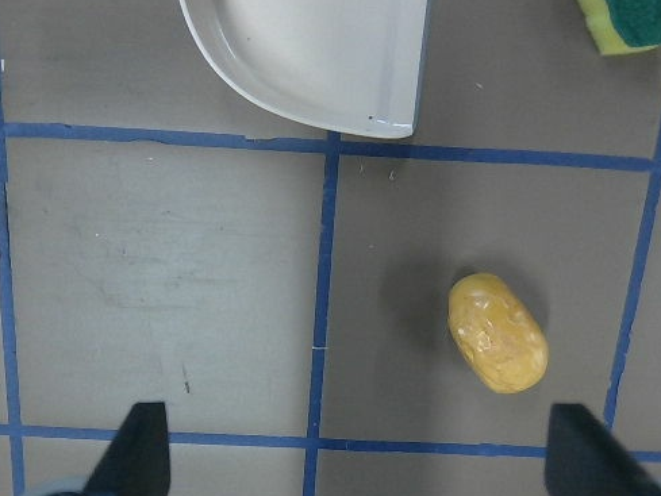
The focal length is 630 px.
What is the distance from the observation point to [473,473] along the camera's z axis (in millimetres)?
500

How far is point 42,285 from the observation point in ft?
1.50

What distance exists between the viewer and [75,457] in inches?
18.71

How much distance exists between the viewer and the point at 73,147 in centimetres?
44.4

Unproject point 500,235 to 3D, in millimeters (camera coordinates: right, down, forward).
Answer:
(128, -9, 476)

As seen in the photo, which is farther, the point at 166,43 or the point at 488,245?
the point at 488,245

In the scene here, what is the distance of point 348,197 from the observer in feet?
1.52

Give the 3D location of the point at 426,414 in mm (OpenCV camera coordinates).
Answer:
(76, 131, 492)

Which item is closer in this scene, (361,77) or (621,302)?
(361,77)

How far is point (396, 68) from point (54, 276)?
0.953 ft

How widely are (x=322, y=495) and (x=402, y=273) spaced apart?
190 mm

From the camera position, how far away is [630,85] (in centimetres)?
47.1

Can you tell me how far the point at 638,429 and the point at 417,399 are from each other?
18.2 centimetres

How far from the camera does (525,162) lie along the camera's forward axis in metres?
0.47

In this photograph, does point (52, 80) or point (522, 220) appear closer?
point (52, 80)

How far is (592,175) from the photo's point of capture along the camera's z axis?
18.72 inches

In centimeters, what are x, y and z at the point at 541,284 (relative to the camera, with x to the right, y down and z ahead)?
(16.1, 2.8, 48.4)

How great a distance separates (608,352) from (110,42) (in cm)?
43.9

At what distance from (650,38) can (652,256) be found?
15.9cm

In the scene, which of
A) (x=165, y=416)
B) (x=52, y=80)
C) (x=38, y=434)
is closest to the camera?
(x=165, y=416)

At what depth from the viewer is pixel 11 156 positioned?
1.445 feet

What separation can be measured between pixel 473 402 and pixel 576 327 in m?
0.10

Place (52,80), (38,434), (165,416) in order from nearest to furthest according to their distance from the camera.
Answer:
(165,416) → (52,80) → (38,434)
